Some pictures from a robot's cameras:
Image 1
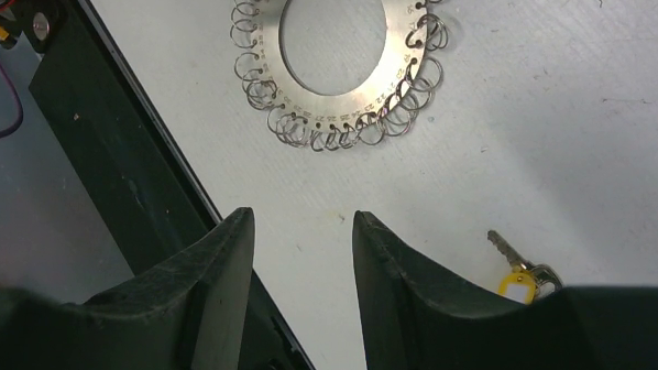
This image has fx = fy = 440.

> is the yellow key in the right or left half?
right
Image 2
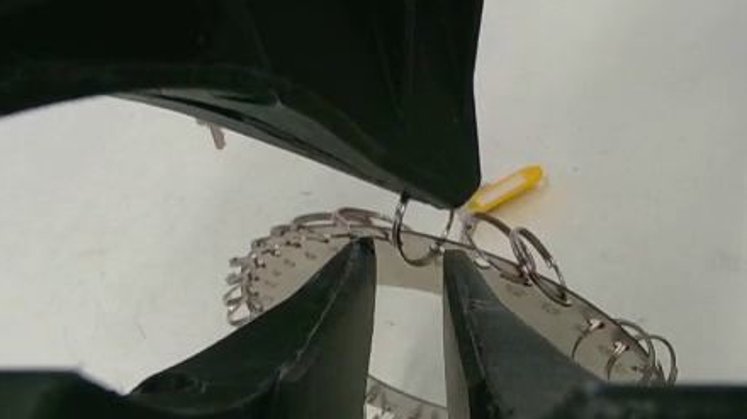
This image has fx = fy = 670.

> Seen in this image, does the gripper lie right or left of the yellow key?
left
